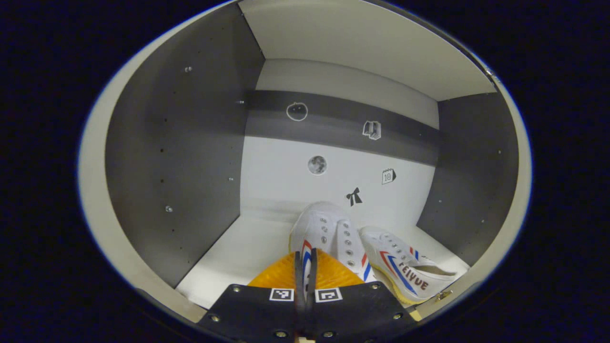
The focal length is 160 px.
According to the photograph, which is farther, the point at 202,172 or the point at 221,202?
the point at 221,202

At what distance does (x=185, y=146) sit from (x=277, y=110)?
204mm

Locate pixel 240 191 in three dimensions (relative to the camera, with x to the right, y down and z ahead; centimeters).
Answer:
(-14.2, 4.5, 31.5)

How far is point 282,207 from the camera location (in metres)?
0.32

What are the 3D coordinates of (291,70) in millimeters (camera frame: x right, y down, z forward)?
(-28, -259, 263)

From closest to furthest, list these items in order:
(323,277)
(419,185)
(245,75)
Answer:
(323,277) < (245,75) < (419,185)

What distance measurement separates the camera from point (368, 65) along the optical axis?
0.819ft

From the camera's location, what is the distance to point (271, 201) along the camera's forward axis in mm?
319

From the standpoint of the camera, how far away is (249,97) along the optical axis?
26.1 centimetres

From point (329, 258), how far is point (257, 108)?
31.3cm

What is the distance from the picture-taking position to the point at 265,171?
30.5 centimetres

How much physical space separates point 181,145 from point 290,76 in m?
0.27

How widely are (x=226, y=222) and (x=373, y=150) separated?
1.137 feet

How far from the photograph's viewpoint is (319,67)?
0.863 feet

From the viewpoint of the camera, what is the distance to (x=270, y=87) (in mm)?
271

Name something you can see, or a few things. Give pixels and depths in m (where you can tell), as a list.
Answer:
- white shoe (323, 231)
- white shelf (238, 252): 0.211 m
- grey side walls (181, 157): 0.123 m
- sticker-dotted back wall (333, 166): 0.307 m

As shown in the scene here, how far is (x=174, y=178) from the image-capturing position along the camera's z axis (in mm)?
115

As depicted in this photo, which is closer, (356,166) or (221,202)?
(221,202)
